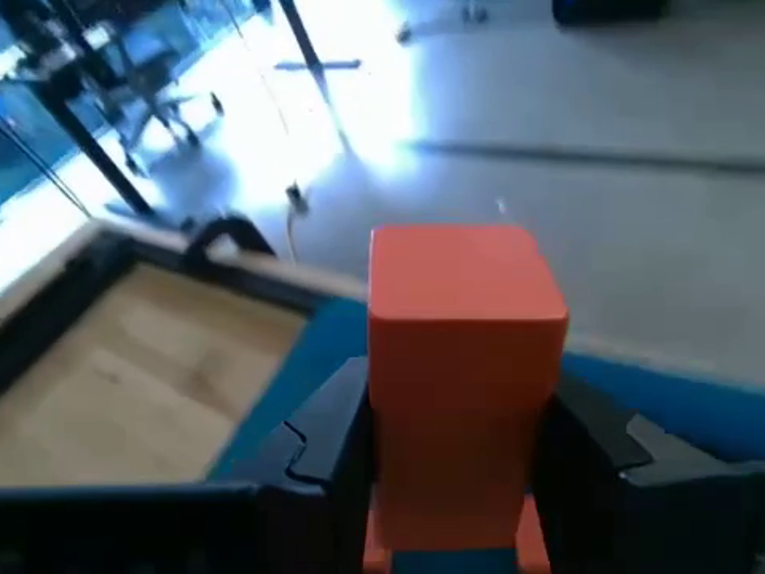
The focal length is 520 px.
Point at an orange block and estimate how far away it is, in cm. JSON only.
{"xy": [467, 302], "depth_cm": 7.8}
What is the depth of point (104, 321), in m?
0.497
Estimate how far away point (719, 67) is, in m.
1.913
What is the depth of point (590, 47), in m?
2.310
